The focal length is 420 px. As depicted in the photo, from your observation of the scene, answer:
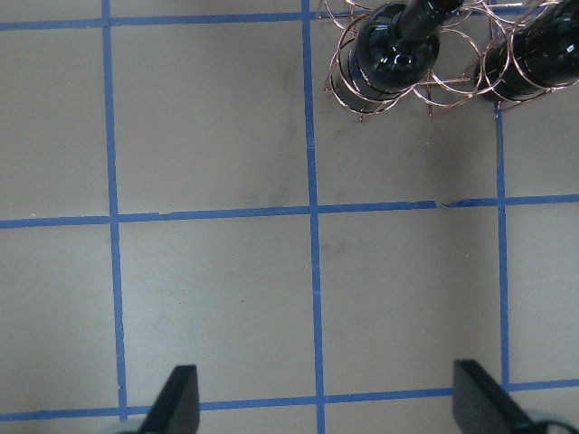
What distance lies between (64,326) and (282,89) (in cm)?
39.5

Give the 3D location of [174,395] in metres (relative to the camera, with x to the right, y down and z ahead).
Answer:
(-0.035, 0.053, 0.122)

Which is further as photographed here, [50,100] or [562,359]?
[562,359]

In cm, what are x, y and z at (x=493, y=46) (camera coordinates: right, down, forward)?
(22.0, -18.6, 46.1)

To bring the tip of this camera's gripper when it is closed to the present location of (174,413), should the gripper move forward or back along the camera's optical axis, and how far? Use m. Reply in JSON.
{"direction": "back", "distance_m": 0.044}

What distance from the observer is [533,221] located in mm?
531

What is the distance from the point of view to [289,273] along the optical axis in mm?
520

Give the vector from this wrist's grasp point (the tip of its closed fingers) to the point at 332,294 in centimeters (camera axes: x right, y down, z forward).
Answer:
(3.6, 4.0, 36.4)

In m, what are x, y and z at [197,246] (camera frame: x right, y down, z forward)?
(-0.120, 0.040, 0.515)

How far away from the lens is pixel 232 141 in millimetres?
513

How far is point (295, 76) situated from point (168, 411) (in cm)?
46.0

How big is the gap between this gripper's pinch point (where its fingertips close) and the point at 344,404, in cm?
41.3

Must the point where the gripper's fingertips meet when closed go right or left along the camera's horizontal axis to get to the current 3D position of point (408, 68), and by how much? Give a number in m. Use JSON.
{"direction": "right", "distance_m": 0.083}

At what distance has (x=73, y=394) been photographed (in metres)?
0.51

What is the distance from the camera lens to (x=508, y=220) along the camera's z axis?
1.739 feet

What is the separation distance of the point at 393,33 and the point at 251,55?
0.753 ft

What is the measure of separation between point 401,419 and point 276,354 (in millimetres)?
181

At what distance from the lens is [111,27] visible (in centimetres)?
50.4

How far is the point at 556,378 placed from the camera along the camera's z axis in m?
0.54

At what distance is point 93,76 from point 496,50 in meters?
0.47

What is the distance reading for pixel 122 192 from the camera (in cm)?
51.0

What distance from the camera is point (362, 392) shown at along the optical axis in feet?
1.73
